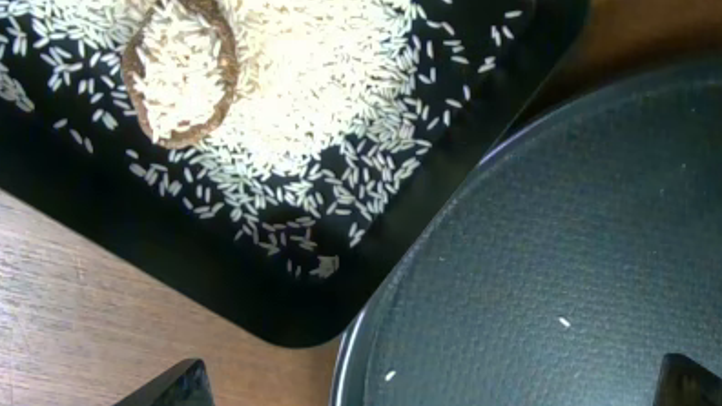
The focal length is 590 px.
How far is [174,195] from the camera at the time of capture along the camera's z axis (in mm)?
265

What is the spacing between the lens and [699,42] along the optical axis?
0.749 ft

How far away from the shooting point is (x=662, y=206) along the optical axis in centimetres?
24.6

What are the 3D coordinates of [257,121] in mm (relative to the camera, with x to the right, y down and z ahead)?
(-41, -34, 250)

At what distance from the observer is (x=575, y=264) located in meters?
0.258

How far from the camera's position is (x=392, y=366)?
0.281 m

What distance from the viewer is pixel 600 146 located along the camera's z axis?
0.779 feet

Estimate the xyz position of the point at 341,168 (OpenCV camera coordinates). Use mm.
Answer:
(-7, -15, 255)

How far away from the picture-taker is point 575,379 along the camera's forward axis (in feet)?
0.911

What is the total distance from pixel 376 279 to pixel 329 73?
88mm

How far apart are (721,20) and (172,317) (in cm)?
27.5

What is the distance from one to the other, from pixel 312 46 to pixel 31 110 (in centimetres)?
11.7

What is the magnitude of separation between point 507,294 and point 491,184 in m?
0.053

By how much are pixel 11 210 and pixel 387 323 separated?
0.171m

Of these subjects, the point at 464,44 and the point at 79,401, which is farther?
the point at 79,401

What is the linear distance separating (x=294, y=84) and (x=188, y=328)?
12.7 centimetres

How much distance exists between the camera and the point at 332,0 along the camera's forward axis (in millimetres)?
230

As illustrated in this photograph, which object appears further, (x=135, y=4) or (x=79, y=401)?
(x=79, y=401)

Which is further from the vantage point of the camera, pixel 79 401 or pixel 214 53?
pixel 79 401

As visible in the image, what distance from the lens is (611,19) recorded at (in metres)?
0.228

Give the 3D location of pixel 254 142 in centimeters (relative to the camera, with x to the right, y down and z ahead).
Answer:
(-4.3, -2.5, 25.4)
